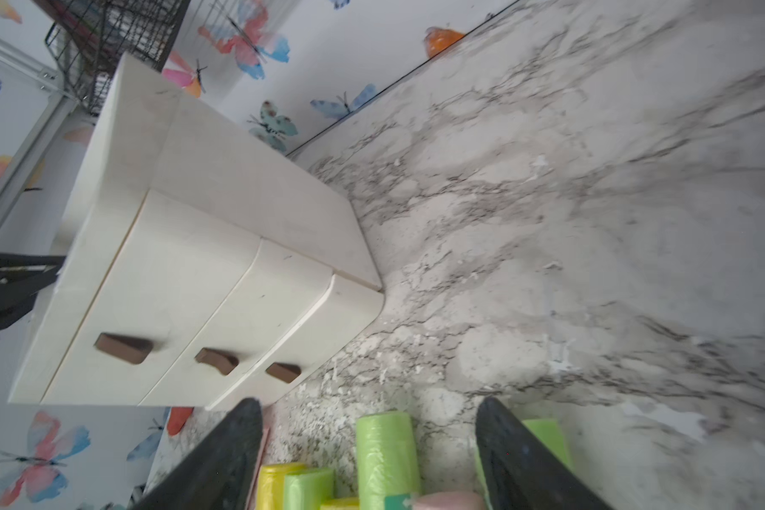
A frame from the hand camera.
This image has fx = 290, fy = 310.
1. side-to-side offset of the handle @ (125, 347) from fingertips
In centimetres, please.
19.0 centimetres left.
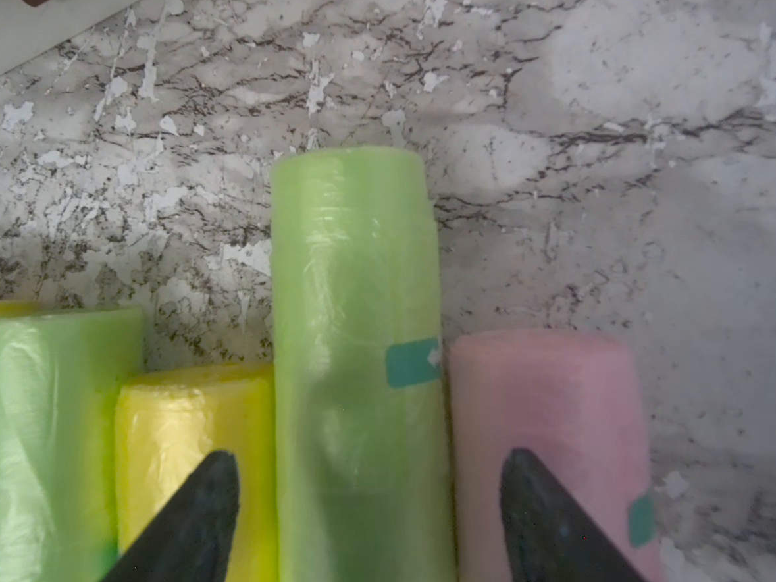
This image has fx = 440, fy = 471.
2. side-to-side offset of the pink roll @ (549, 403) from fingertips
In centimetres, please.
4.6 centimetres right.
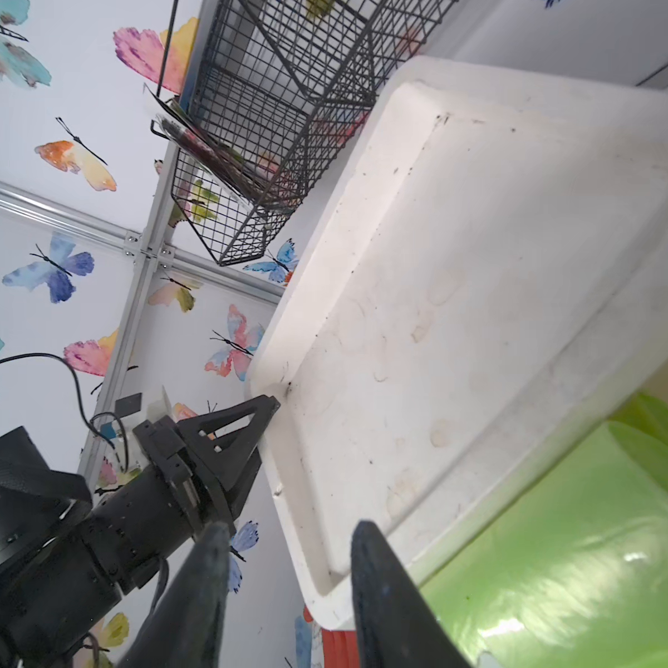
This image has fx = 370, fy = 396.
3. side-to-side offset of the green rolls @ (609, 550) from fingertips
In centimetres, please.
10.2 centimetres right.
